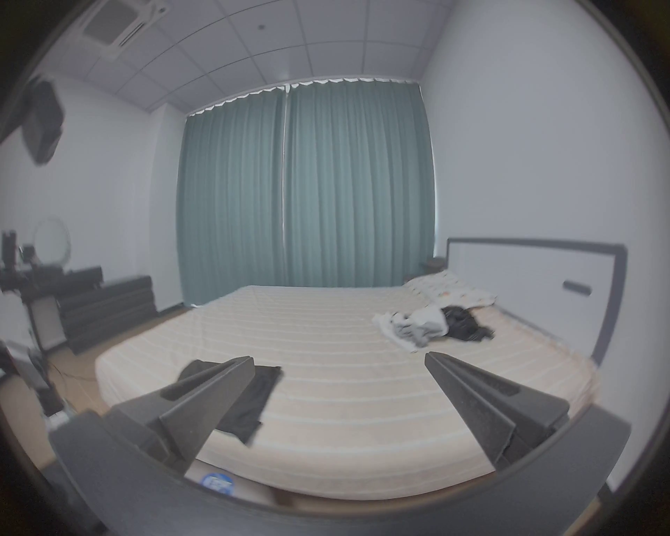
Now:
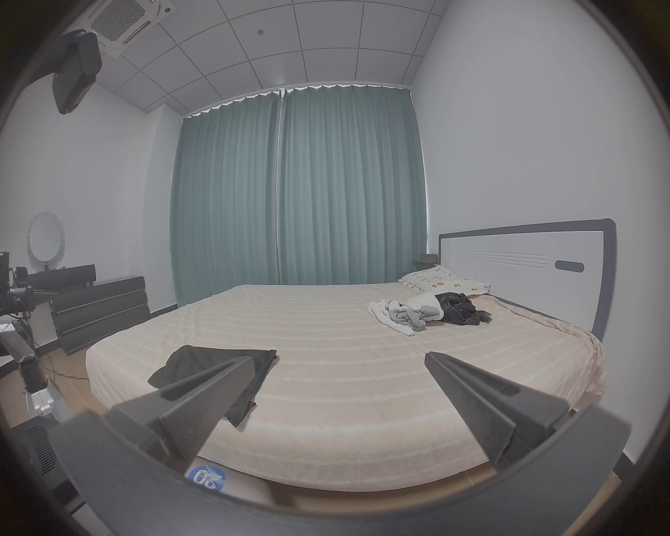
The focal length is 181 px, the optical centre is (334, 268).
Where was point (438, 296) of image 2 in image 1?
[443, 310]
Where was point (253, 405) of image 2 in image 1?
[260, 424]
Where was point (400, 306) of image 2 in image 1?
[404, 319]
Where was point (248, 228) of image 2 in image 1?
[255, 228]
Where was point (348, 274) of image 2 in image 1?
[354, 275]
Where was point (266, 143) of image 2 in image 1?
[271, 141]
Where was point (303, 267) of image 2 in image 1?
[309, 267]
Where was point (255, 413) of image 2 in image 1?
[262, 431]
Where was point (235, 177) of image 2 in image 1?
[240, 176]
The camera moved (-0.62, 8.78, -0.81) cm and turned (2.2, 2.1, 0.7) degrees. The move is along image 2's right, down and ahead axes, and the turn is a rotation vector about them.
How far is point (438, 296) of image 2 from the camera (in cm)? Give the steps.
Match in image 1: (443, 310)
Lens distortion: too large to triangulate
Depth by eye ≈ 81.1 cm
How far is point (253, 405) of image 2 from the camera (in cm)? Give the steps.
Match in image 1: (260, 424)
Lens distortion: too large to triangulate
Depth by eye ≈ 32.0 cm
